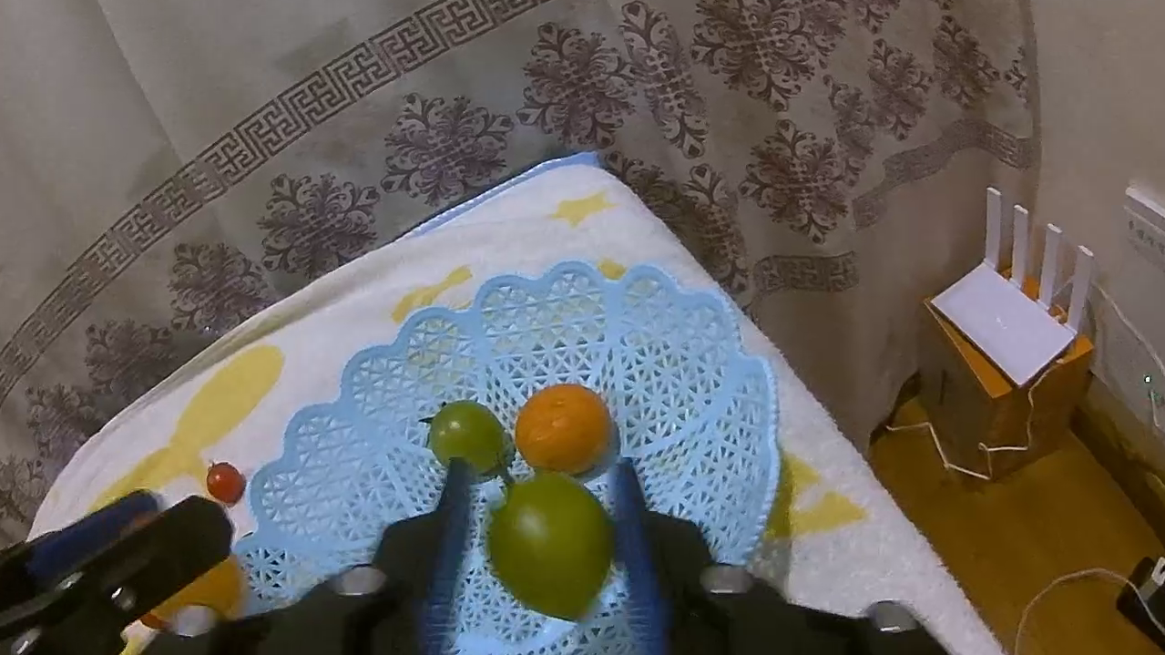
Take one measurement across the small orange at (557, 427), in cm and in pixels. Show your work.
Real size ≈ 4.0 cm
Opposite edges: (515, 421), (614, 436)
Size in the image = sqrt((614 - 515)^2 + (436 - 421)^2) = 100 px
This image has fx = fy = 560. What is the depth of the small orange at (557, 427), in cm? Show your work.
Depth = focal length * real size / size in the image = 560 * 4.0 / 100 = 22.4 cm
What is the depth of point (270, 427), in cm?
38.1
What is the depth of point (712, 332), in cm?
19.5
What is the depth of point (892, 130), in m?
0.604
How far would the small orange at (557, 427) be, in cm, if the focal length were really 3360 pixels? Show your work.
Depth = focal length * real size / size in the image = 3360 * 4.0 / 100 = 134.4 cm
